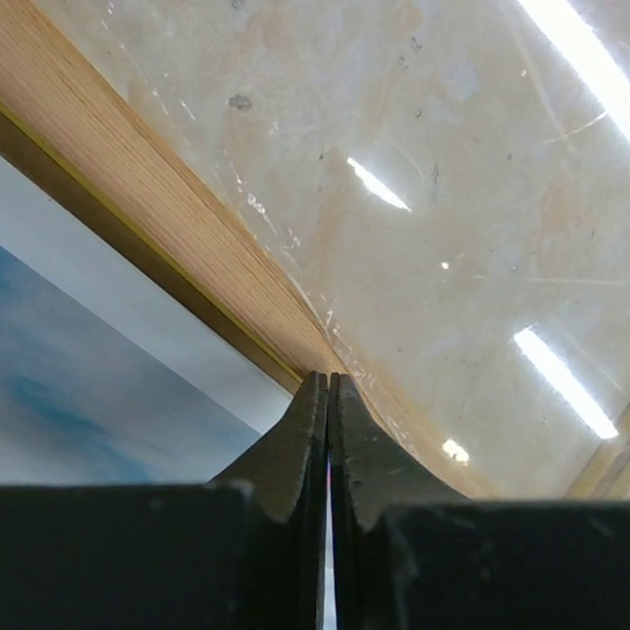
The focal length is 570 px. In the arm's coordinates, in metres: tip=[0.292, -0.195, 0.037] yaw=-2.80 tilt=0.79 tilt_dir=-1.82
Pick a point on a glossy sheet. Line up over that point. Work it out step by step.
Glossy sheet: at (492, 164)
Going straight down, the gripper lands at: (290, 363)
Gap right in the picture ~ 0.078 m
Gap up in the picture ~ 0.058 m
Picture right, in the arm's axes = (cos(yaw), sin(yaw)) = (cos(-2.80), sin(-2.80)) = (-0.942, -0.335)
Picture up, in the arm's axes = (-sin(yaw), cos(yaw)) = (0.335, -0.942)
Move = gap right * picture right + gap up * picture up = 0.078 * (-0.942, -0.335) + 0.058 * (0.335, -0.942) = (-0.054, -0.081) m
Goal = tip + move = (0.292, -0.195) + (-0.054, -0.081) = (0.238, -0.276) m
Length of the move = sqrt((-0.054)**2 + (-0.081)**2) = 0.097 m
Lined up already (within 0.02 m)? 0.097 >= 0.02, so no
